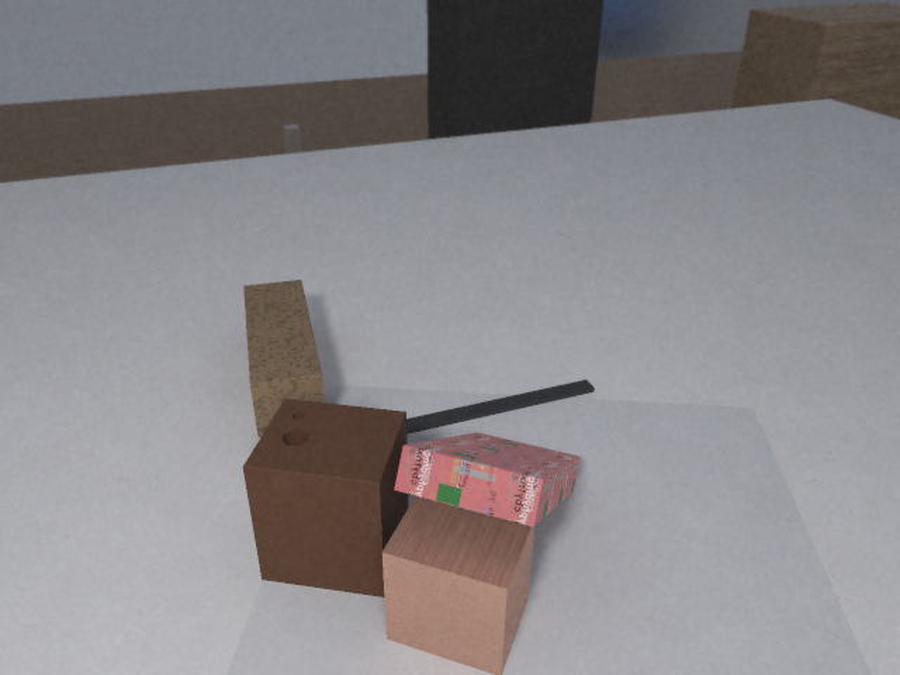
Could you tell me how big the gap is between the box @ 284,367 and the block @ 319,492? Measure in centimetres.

approx. 7.3 cm

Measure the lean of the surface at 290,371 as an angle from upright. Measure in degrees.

approx. 88 deg

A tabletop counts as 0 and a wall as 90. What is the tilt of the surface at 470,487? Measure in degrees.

approx. 57 deg

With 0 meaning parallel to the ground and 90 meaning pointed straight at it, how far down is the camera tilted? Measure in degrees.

approx. 31 deg

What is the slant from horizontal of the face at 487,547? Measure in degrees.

approx. 0 deg

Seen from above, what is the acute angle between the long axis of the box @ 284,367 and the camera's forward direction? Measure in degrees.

approx. 15 deg

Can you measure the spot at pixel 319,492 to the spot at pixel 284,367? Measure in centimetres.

approx. 16.0 cm

